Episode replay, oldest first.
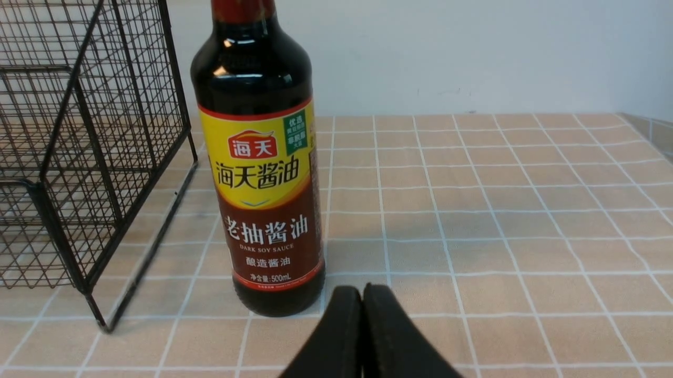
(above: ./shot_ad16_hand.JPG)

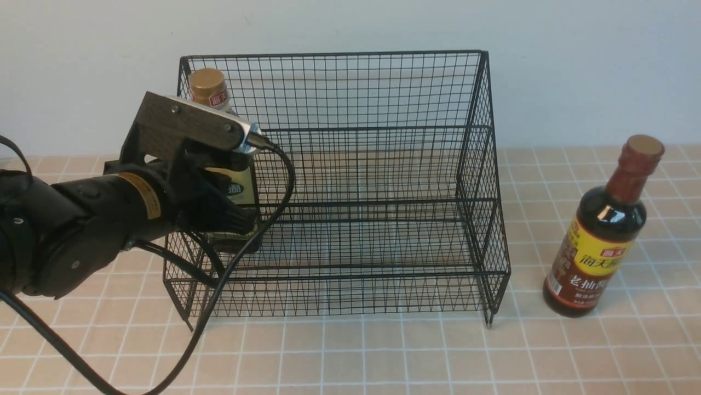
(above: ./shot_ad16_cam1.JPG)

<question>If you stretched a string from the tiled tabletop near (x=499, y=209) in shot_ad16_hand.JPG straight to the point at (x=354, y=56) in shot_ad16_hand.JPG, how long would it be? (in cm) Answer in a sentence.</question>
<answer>A straight line from the tiled tabletop near (x=499, y=209) in shot_ad16_hand.JPG to the point at (x=354, y=56) in shot_ad16_hand.JPG would be 25.9 cm long.</answer>
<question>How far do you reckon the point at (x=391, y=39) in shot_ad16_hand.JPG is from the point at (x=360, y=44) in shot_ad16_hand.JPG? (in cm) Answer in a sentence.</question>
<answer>The estimated distance from the point at (x=360, y=44) in shot_ad16_hand.JPG to the point at (x=391, y=39) in shot_ad16_hand.JPG is 3.7 cm.</answer>
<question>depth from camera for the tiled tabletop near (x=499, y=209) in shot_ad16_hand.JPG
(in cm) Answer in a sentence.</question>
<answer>Relative to the camera, the tiled tabletop near (x=499, y=209) in shot_ad16_hand.JPG sits at a depth of 43.9 cm.</answer>
